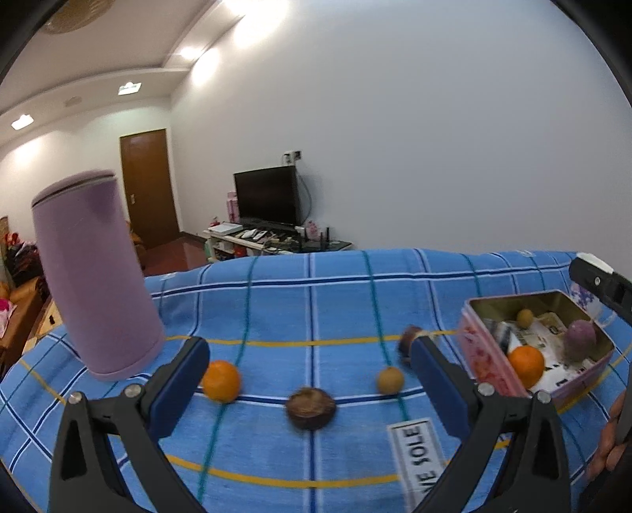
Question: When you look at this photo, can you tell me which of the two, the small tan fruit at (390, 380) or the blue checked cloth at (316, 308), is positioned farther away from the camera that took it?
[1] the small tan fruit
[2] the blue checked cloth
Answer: 2

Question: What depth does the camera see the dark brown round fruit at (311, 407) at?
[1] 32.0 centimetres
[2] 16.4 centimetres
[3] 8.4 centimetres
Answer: 2

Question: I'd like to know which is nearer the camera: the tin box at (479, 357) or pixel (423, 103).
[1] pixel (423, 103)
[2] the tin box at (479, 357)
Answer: 2

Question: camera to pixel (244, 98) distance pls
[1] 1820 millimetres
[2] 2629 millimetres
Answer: 1

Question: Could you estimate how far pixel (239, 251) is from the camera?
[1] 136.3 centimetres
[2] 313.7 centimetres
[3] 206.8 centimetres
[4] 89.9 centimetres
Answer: 3

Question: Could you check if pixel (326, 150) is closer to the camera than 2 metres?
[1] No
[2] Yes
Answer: 2

